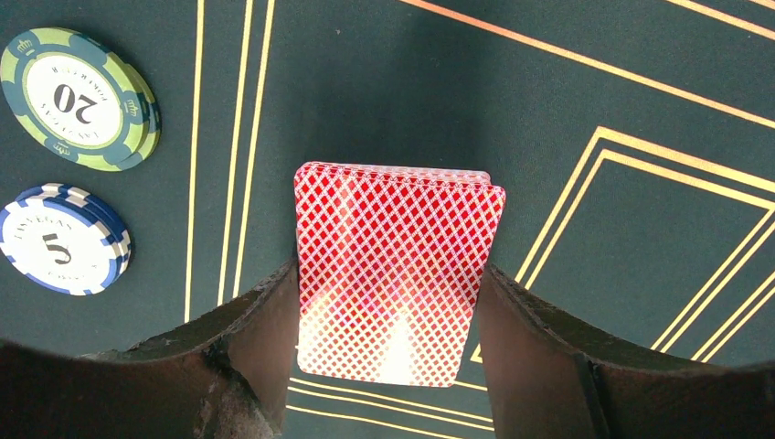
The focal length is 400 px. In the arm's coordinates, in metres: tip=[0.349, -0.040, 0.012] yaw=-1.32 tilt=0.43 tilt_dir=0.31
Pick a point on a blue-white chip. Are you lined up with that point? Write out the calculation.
Blue-white chip: at (60, 247)
Where the gripper would land: (390, 269)
Gap right in the picture ~ -0.116 m
Gap up in the picture ~ 0.011 m
Picture right, in the arm's axes = (cos(yaw), sin(yaw)) = (cos(-1.32), sin(-1.32)) = (0.248, -0.969)
Picture up, in the arm's axes = (-sin(yaw), cos(yaw)) = (0.969, 0.248)
Move = gap right * picture right + gap up * picture up = -0.116 * (0.248, -0.969) + 0.011 * (0.969, 0.248) = (-0.018, 0.115) m
Target = tip + move = (0.349, -0.040) + (-0.018, 0.115) = (0.331, 0.075) m
Length of the move = sqrt((-0.018)**2 + 0.115**2) = 0.116 m
Lined up (within 0.02 m)? 0.116 >= 0.02, so no
